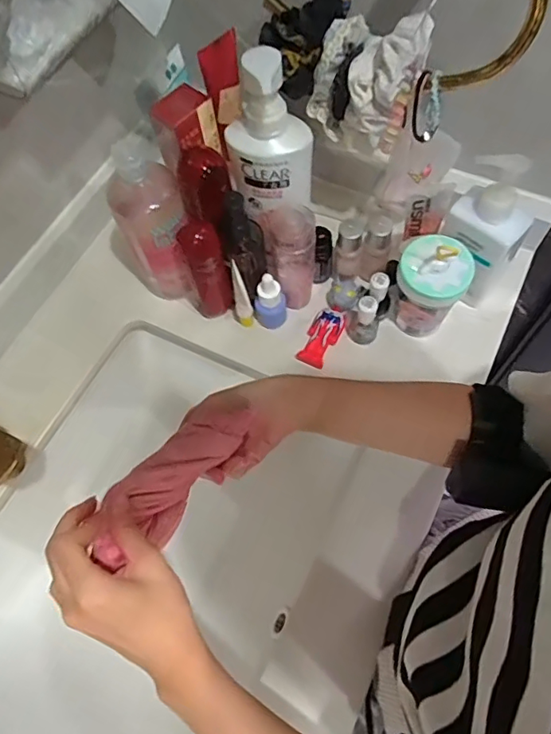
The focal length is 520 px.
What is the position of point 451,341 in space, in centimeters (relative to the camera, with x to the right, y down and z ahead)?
(18.9, -2.7, 55.8)

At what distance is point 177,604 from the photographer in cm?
32.8

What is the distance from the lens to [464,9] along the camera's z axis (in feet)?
1.511

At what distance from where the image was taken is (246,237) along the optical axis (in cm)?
51.5

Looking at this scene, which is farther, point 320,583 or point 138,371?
point 138,371

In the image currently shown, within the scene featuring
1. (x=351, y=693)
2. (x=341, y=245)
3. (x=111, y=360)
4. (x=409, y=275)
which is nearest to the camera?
(x=351, y=693)

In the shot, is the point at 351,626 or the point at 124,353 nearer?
the point at 351,626

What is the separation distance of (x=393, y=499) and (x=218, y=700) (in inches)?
12.77

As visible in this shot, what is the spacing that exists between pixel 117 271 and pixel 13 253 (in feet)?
0.365

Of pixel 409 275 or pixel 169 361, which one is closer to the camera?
pixel 409 275

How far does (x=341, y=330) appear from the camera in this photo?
0.558m

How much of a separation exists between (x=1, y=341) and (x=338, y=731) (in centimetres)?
49.2

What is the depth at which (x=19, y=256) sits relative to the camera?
56.6cm

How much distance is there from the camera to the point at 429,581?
1.194 ft

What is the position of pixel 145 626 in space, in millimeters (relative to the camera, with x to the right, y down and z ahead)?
(-78, 155, 309)

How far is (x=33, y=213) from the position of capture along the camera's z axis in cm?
55.8

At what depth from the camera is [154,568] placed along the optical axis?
33.0cm

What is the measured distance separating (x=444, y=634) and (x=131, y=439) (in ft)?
1.494

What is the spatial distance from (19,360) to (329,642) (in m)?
0.436

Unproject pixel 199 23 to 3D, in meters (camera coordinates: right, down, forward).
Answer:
(-0.085, -0.383, 0.578)

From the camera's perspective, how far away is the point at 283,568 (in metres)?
0.579

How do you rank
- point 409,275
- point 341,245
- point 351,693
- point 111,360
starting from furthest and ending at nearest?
point 111,360, point 341,245, point 409,275, point 351,693

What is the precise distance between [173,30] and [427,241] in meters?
0.386
